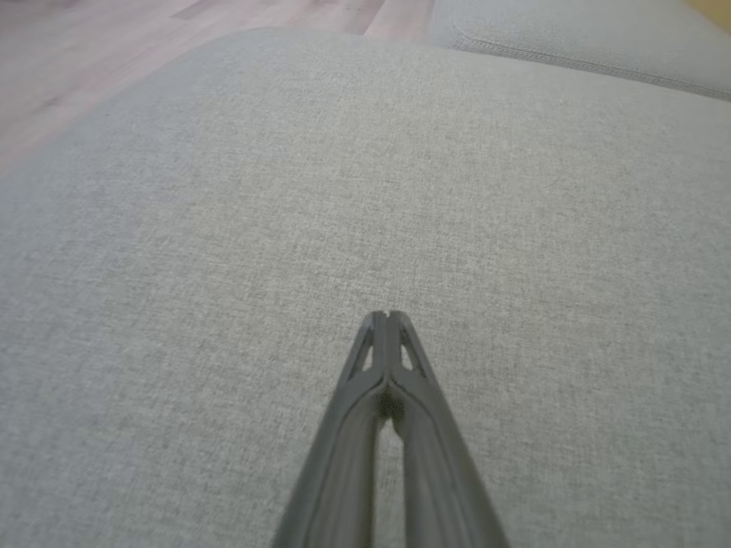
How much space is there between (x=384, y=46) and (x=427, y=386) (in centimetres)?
35.1

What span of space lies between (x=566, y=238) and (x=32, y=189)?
272mm

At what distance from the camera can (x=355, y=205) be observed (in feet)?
0.59

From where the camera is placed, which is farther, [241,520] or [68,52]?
[68,52]

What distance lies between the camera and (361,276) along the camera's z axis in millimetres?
155

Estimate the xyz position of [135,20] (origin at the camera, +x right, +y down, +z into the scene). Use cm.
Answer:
(-85.7, -94.9, 141.6)

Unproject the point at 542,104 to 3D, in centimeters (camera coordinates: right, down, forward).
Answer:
(12.5, -12.0, 25.9)

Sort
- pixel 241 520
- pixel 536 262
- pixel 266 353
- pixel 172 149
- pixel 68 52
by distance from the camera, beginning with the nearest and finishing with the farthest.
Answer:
pixel 241 520, pixel 266 353, pixel 536 262, pixel 172 149, pixel 68 52

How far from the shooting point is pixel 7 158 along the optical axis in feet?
2.70

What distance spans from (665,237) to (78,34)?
5.867 feet

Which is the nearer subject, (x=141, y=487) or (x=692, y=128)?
(x=141, y=487)

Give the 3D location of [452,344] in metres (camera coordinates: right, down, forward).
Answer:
(0.033, 0.026, 0.137)

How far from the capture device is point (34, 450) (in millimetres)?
116

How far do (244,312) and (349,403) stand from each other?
0.282 feet

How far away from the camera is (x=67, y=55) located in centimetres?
118.2

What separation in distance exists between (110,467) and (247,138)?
0.17m

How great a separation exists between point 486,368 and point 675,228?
133 mm

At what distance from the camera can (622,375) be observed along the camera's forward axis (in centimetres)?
13.0

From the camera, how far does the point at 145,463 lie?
114mm

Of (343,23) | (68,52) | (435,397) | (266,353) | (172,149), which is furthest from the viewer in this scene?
(343,23)

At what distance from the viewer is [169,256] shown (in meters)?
0.16

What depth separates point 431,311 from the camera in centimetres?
14.5

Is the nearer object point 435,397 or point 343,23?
point 435,397
